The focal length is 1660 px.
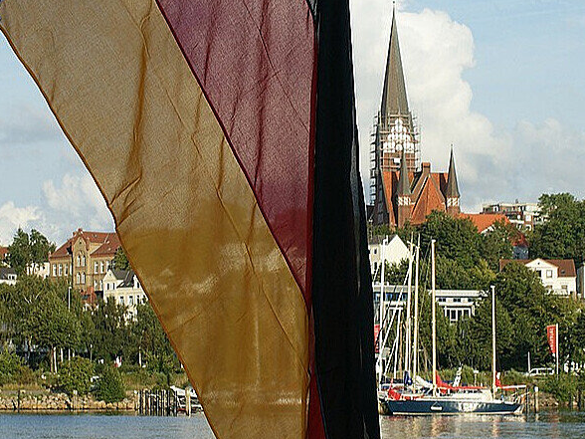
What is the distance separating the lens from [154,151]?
246 inches

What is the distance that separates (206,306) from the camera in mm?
6354

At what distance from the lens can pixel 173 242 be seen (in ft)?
20.6

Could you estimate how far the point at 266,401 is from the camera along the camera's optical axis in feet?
20.9

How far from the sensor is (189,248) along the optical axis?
6.31m

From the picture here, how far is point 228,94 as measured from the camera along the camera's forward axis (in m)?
6.42

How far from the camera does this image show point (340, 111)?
6.50 meters

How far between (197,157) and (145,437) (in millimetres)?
68385

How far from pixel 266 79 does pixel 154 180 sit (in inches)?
24.7

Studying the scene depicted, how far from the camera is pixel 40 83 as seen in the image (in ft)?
20.0

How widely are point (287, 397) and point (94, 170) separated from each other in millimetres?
1144

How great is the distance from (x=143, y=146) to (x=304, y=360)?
3.43ft

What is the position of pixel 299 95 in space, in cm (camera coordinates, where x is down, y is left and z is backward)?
(-49, -3, -651)

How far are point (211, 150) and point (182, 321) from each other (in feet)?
2.16

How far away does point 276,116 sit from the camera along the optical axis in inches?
255

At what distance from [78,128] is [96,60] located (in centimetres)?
27

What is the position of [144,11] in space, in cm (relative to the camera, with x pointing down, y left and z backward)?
(-78, 55, -627)

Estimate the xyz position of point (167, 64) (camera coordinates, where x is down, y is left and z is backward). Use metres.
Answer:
(-0.59, 0.47, -6.32)
